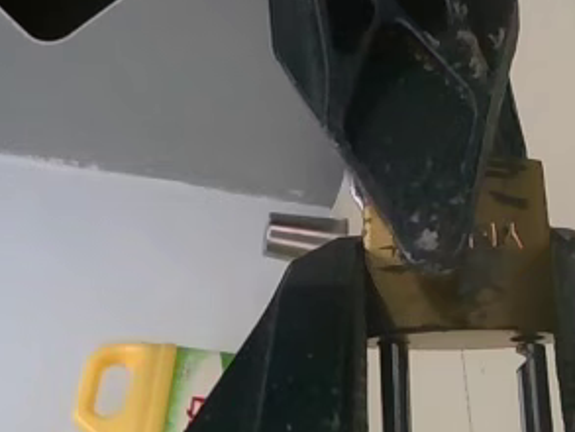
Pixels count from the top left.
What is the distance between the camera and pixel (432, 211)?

8.0 centimeters.

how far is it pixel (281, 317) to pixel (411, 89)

2.7 centimeters.

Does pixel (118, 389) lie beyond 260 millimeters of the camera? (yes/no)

Yes.

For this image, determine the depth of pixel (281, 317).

7.6 centimeters.

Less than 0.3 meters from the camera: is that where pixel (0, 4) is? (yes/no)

Yes.

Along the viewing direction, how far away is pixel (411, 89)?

8.1 centimeters.

